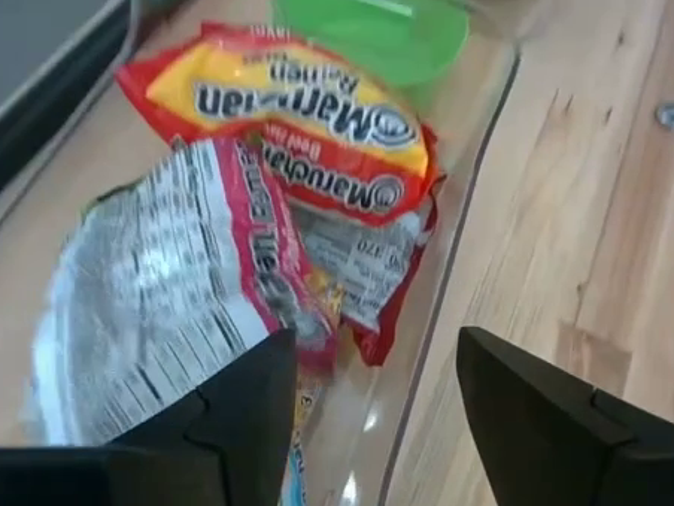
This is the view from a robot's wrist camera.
[request] Relative to the hand, does the ramen packs near (294, 158) fall on the left or right?
[reply] Left.
[request] How far into the scene is the ramen packs near (294, 158), counting from the camera (centimeters)?
[reply] 19.0 cm.
[request] Find how much the ramen packs near (294, 158) is above or below the end effector axis, per the wrist camera. Use centimeters.
[reply] Up: 3.0 cm.
